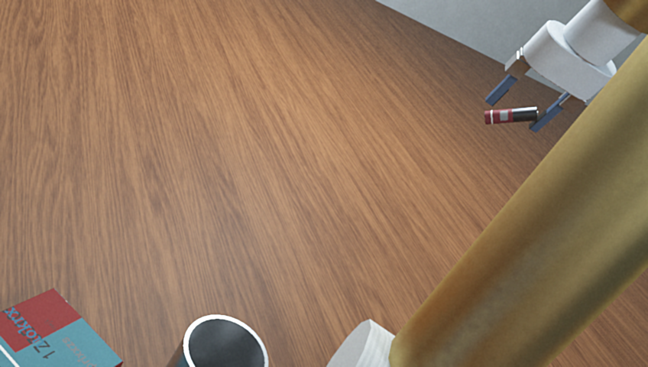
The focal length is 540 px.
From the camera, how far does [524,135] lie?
206.3cm

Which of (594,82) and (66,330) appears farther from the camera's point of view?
(594,82)

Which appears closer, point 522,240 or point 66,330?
point 522,240

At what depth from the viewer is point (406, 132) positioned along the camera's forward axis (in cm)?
137.6

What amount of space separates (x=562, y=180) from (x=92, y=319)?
16.50 inches

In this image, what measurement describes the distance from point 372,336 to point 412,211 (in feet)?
2.17

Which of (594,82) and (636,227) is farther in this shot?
(594,82)

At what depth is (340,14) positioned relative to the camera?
2055mm

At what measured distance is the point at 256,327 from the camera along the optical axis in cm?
59.7

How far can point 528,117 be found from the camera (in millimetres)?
702

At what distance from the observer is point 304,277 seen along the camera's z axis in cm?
70.8

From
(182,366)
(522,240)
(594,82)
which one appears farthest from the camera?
(594,82)

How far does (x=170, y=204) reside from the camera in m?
0.69

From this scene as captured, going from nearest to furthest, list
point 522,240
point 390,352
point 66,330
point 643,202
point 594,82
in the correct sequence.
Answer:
point 643,202 < point 522,240 < point 390,352 < point 66,330 < point 594,82

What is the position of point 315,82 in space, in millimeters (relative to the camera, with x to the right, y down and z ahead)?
(-20, -247, 1323)

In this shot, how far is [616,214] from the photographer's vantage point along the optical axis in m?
0.29

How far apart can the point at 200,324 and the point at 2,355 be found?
145 mm

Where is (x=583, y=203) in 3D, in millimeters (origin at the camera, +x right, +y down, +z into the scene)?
(141, 11, 295)

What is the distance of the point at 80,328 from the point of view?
1.490 feet

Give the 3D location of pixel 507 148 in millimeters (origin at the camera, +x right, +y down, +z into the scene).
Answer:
(599, -114, 1773)

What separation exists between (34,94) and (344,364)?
567 millimetres

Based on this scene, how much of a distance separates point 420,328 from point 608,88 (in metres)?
0.19

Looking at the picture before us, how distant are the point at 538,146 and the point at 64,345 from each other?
1.92 meters
